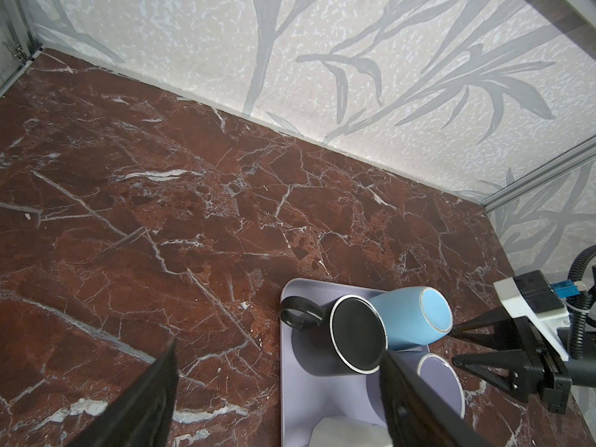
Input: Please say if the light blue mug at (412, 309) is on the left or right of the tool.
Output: Going by the photo, right.
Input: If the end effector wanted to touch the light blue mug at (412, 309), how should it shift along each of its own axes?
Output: Move 18.1 cm right, 16.3 cm down and 18.9 cm forward.
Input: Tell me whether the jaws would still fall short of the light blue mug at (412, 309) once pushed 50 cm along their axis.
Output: nope
